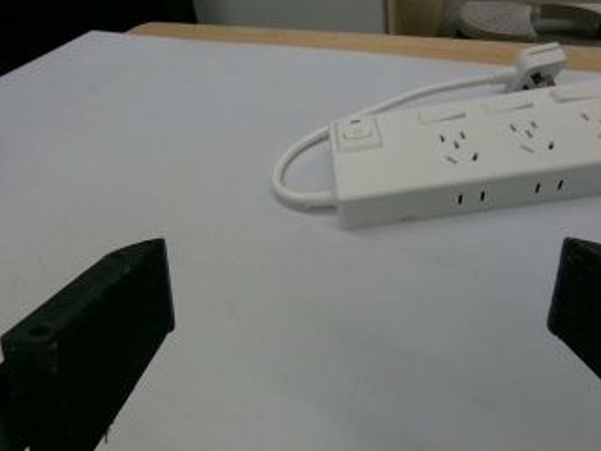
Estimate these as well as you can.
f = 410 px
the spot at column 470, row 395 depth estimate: 164 millimetres
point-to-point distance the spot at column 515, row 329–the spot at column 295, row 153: 192 millimetres
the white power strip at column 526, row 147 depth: 231 millimetres
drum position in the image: No drum visible
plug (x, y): column 538, row 64
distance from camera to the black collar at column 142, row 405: Not in the image
